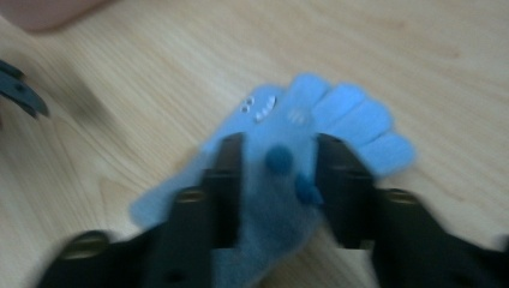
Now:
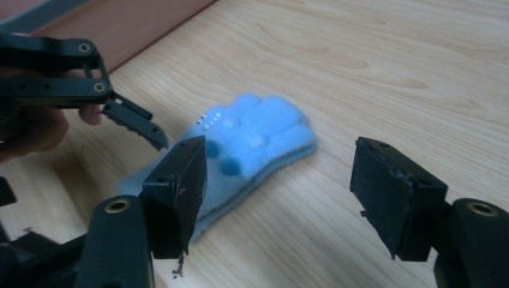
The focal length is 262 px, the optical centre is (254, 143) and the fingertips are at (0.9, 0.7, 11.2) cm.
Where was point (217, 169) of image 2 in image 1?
[292, 192]
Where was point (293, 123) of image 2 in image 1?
[385, 129]
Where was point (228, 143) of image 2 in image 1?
[300, 149]
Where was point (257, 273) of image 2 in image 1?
out of view
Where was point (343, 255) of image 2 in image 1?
out of view
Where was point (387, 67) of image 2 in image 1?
[484, 61]
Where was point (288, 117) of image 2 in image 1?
[377, 119]
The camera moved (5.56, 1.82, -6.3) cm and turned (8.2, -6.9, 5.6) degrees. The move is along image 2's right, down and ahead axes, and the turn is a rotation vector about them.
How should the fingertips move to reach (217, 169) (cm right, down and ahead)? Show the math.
Match in image 1: (292, 192)
Lens distortion: small
Corrected for the turn = (292, 192) rotated by (-8.2, 6.9, -5.6) degrees = (334, 228)
Parallax in x = 334 − 217 = 117 px
Pixels from centre = 334 − 254 = 80 px
Depth = (focal length × move right − pixels from centre × move ahead) / parallax = (262 × 5.56 − 80 × (-6.3)) / 117 = (1456.72 − (-504)) / 117 = 1960.72 / 117 = 16.8 cm
Right of the camera = (x − centre x) × depth / focal length = (217 − 254) × 16.8 / 262 = -2.4 cm
Down from the camera = (y − centre y) × depth / focal length = (169 − 143) × 16.8 / 262 = 1.7 cm
From the fingertips = (right, down, depth) − fingertips = (-2.4, 1.7, 16.8) − (0.9, 0.7, 11.2) = (-3.3, 1.0, 5.6) cm
Is that point where the fingertips would close? no
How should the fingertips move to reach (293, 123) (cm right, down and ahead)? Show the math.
Match in image 1: (385, 129)
Lens distortion: small
Corrected for the turn = (385, 129) rotated by (-8.2, 6.9, -5.6) degrees = (427, 152)
Parallax in x = 427 − 293 = 134 px
Pixels from centre = 427 − 254 = 173 px
Depth = (focal length × move right − pixels from centre × move ahead) / parallax = (262 × 5.56 − 173 × (-6.3)) / 134 = (1456.72 − (-1089.9)) / 134 = 2546.62 / 134 = 19.0 cm
Right of the camera = (x − centre x) × depth / focal length = (293 − 254) × 19.0 / 262 = 2.8 cm
Down from the camera = (y − centre y) × depth / focal length = (123 − 143) × 19.0 / 262 = -1.5 cm
From the fingertips = (right, down, depth) − fingertips = (2.8, -1.5, 19.0) − (0.9, 0.7, 11.2) = (1.9, -2.2, 7.8) cm
Is that point where the fingertips would close? no
